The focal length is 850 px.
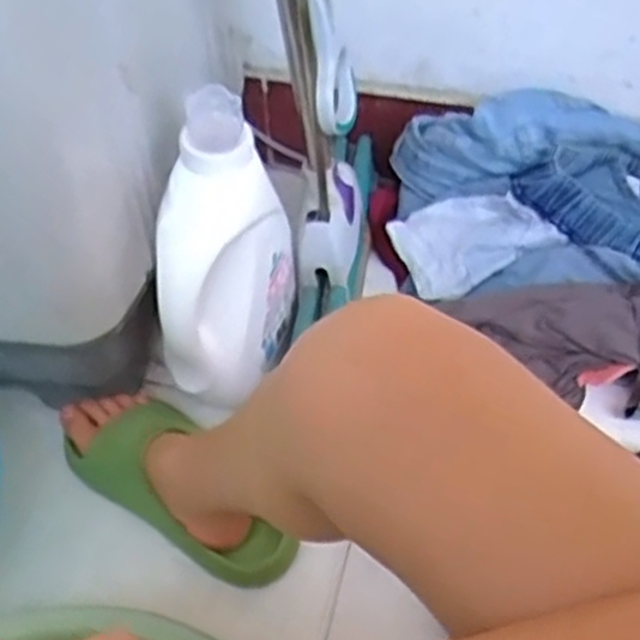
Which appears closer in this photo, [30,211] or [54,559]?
[30,211]

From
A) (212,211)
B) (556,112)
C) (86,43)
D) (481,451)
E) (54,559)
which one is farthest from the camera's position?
(556,112)

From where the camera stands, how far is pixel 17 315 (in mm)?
742

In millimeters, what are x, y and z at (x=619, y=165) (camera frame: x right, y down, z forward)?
(334, -172, 950)

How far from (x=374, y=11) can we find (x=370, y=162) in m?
0.18

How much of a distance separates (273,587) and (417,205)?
0.49 meters

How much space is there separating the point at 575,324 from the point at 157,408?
429mm

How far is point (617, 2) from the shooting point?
3.020ft

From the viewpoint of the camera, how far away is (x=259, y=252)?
788mm

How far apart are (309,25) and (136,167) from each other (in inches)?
7.49

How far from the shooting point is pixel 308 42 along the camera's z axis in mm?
747

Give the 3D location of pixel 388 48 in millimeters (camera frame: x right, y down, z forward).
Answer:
(81, -317, 1008)

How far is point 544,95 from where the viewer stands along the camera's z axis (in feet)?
3.05

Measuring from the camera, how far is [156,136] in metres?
0.76

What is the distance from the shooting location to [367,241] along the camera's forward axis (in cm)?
102.3

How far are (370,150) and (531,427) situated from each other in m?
0.70

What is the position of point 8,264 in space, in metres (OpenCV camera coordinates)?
(-0.250, -0.045, 0.697)

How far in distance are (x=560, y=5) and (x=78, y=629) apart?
79.0cm

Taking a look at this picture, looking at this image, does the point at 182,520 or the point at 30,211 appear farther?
the point at 182,520

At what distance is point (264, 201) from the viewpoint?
77.8 cm

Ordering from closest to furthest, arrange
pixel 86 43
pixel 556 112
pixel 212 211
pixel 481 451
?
1. pixel 481 451
2. pixel 86 43
3. pixel 212 211
4. pixel 556 112

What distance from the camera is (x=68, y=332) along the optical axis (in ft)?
2.50

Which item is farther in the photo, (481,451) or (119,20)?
(119,20)
